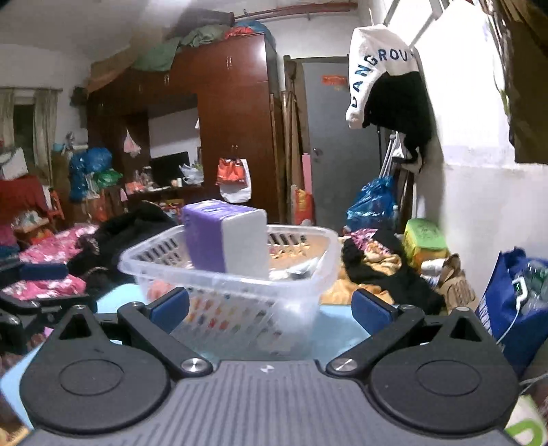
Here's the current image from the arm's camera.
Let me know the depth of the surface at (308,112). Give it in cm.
roughly 248.8 cm
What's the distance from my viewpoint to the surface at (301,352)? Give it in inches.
roughly 11.5 in
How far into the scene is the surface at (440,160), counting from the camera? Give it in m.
roughly 0.999 m
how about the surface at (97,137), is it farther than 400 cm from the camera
no
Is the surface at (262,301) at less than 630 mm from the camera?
yes
